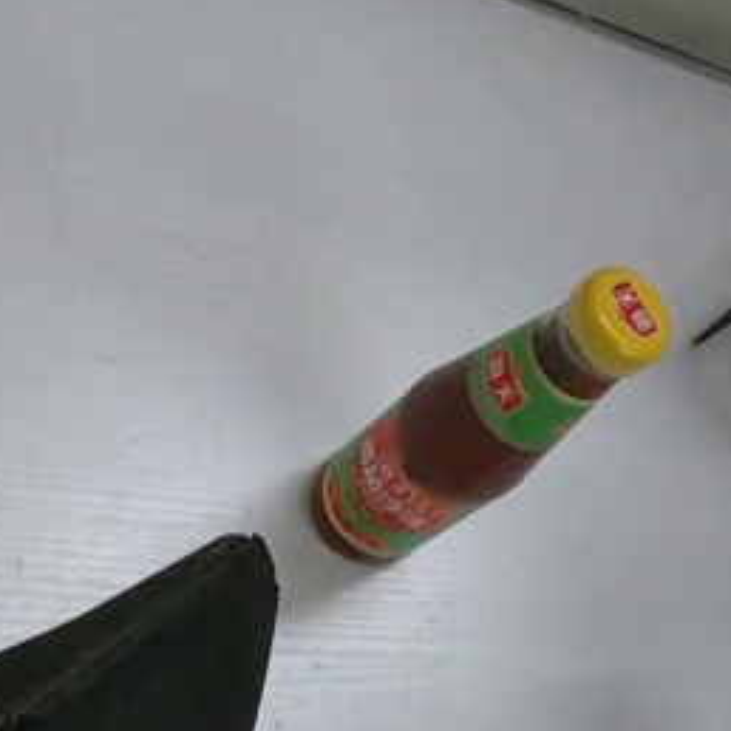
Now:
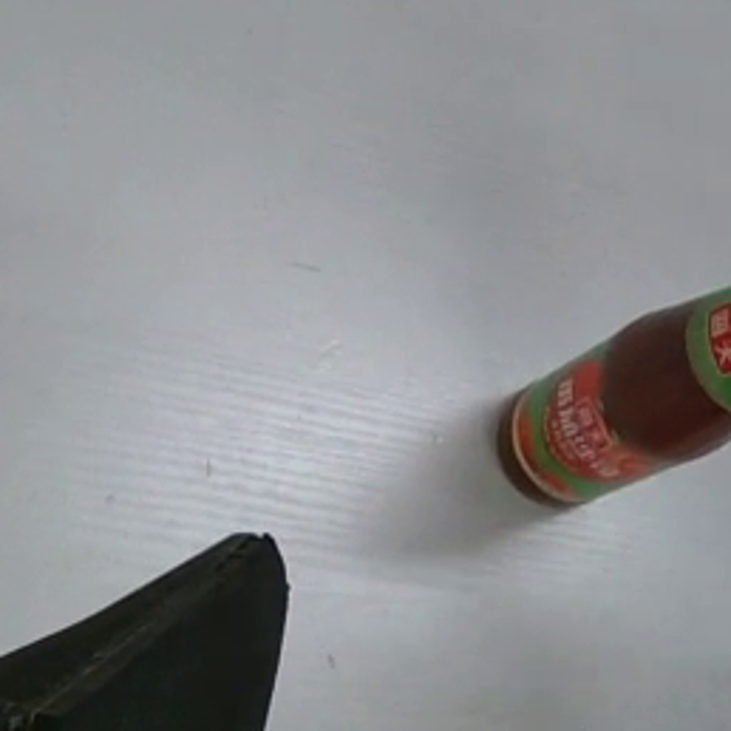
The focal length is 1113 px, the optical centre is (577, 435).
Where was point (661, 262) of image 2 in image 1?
[456, 325]
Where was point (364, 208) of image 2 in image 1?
[157, 298]
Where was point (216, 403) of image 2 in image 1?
[22, 498]
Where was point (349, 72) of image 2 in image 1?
[132, 170]
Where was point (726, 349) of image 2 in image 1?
[504, 390]
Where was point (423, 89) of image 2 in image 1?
[207, 181]
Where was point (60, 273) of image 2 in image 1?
out of view
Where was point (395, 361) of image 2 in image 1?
[201, 441]
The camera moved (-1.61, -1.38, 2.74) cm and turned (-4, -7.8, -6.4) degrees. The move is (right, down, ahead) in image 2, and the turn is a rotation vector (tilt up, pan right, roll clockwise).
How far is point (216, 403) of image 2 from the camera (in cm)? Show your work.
Same point in image 1: (22, 498)
Lens distortion: small
With the camera's turn undone = (22, 498) rotated by (4, 7.8, 6.4) degrees = (201, 368)
Disparity in y = 368 - 403 = -35 px
Pixels from centre = 368 - 435 = -67 px
Depth = (focal length * move down - pixels from centre * move ahead) / disparity = (1113 * (-1.38) - (-67) * 2.74) / (-35) = (-1535.94 - (-183.58)) / (-35) = -1352.36 / (-35) = 38.6 cm
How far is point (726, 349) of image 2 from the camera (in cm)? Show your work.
Same point in image 1: (504, 390)
Lens distortion: small
With the camera's turn undone = (504, 390) rotated by (4, 7.8, 6.4) degrees = (665, 312)
Disparity in x = 665 - 726 = -61 px
Pixels from centre = 665 - 577 = 88 px
Depth = (focal length * move right - pixels from centre * move ahead) / disparity = (1113 * (-1.61) - 88 * 2.74) / (-61) = (-1791.93 - 241.12) / (-61) = -2033.05 / (-61) = 33.3 cm
